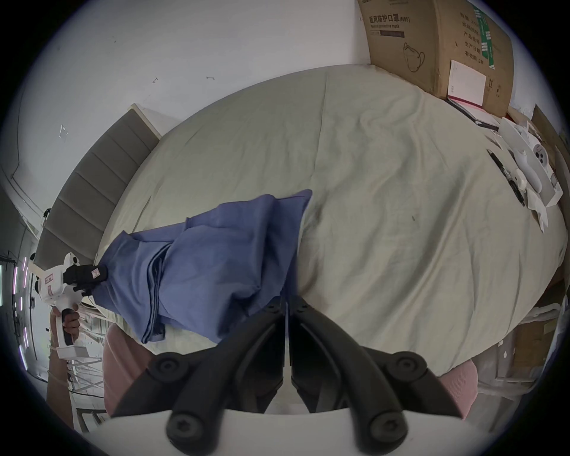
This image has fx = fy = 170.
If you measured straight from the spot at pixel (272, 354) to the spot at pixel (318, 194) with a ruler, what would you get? 0.184 m
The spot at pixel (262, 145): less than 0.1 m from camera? no
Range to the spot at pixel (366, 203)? 0.185 m
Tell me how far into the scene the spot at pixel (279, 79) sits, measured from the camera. 0.639 m
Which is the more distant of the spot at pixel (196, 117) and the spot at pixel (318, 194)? the spot at pixel (196, 117)
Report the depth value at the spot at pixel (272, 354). 0.069 m
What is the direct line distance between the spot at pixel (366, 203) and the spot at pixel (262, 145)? 0.234 m
